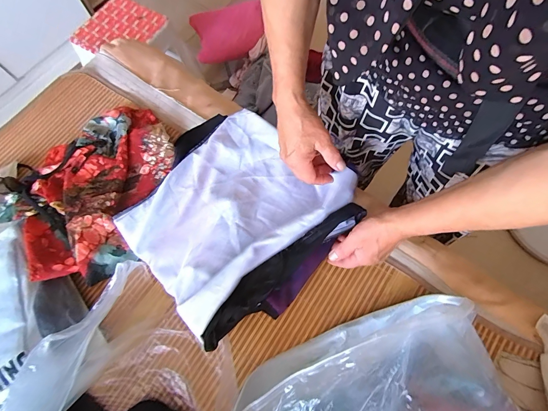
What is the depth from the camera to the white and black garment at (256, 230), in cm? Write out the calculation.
Opposite edges: (348, 168), (193, 335)
Real size across the line of sight ≈ 34.9 cm
Size in the image = √((348 − 193)² + (335 − 168)²) = 228 px
Focal length ≈ 300 px
Depth = focal length × real size / size in the image = 300 × 34.9 / 228 = 45.9 cm
